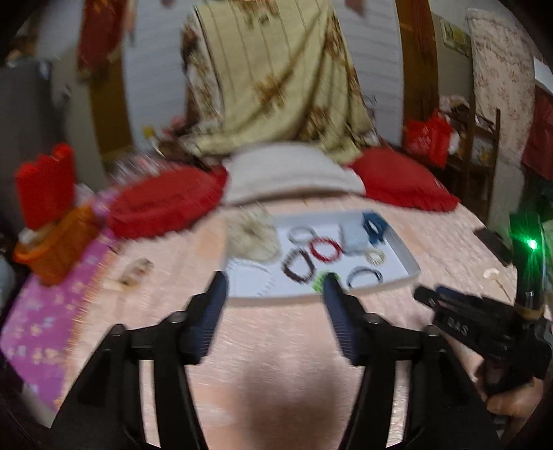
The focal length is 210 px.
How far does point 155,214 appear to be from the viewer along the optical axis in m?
0.450

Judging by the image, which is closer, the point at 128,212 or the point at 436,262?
the point at 436,262

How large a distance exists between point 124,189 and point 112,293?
1.218ft

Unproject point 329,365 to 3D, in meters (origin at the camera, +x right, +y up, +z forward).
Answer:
(0.070, -0.173, 0.221)

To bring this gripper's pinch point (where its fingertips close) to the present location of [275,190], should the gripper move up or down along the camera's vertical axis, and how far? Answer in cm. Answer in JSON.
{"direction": "up", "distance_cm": 12.8}

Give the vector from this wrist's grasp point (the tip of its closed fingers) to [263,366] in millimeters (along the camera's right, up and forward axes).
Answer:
(-12, -141, 96)

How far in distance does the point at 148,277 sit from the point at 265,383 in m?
0.296

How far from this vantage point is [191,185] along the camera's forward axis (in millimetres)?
521

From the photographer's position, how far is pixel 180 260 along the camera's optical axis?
39.9 cm

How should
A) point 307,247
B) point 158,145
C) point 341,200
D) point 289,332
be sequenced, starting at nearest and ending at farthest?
point 289,332, point 307,247, point 341,200, point 158,145

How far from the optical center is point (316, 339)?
10.08 inches

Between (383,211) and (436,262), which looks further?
(383,211)

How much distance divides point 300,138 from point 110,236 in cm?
94.0

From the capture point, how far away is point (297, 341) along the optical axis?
0.839 feet

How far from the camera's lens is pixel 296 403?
0.183 metres

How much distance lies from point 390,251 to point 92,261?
71.1 cm

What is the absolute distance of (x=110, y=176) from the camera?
866 millimetres

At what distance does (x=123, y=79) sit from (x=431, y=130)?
75.38 inches

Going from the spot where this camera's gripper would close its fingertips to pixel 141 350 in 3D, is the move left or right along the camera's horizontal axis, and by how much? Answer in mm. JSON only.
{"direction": "left", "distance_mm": 50}

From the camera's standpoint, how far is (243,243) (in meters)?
0.399

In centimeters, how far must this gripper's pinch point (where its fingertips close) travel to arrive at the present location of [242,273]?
24.7

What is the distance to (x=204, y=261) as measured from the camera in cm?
39.6

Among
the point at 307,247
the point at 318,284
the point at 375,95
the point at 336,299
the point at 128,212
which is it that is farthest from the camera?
the point at 375,95

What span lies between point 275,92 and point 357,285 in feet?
3.147

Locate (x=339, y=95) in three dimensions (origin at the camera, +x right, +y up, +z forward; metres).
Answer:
(0.339, 0.674, 0.912)

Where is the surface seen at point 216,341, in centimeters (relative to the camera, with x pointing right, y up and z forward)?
(-7.9, -15.9, 25.8)

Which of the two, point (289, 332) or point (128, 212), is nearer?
point (289, 332)
